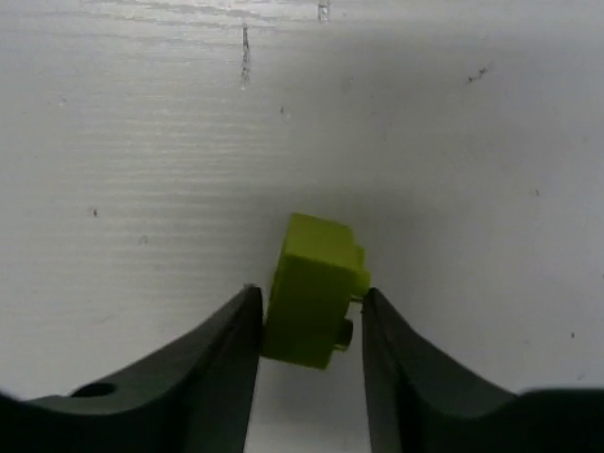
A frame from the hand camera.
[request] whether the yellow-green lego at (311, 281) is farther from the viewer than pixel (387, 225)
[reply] No.
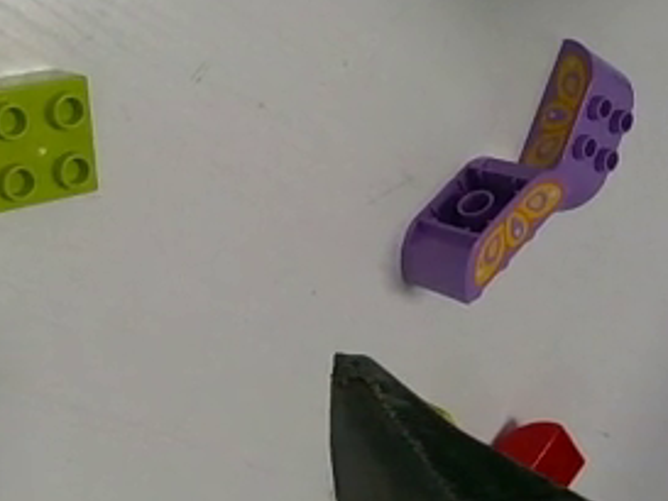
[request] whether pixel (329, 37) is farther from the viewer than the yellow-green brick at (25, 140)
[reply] Yes.
